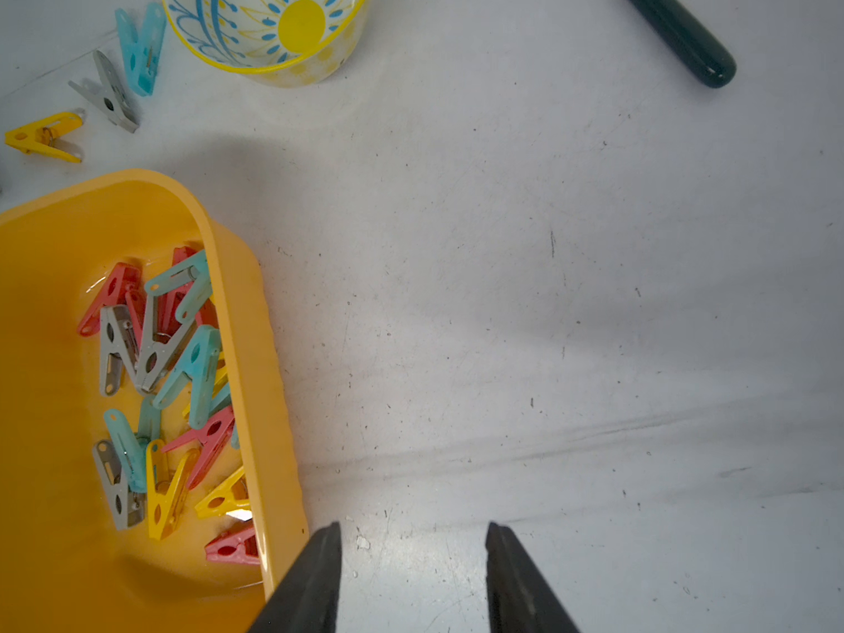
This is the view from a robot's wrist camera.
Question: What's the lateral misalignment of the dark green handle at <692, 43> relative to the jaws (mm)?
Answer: Right 145 millimetres

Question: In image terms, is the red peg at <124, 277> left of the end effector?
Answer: Yes

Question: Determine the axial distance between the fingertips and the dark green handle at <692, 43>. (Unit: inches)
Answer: About 7.2 inches

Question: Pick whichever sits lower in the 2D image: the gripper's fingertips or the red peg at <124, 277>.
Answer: The gripper's fingertips

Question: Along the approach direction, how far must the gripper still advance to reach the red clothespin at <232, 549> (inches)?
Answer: About 3.5 inches

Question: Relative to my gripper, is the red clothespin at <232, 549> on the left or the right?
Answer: Left

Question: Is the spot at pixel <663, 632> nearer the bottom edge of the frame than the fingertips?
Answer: Yes

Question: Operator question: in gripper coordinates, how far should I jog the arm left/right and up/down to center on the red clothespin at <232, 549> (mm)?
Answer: Left 115 millimetres / down 125 millimetres

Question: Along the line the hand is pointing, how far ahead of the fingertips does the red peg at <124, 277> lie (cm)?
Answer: About 17.2 centimetres

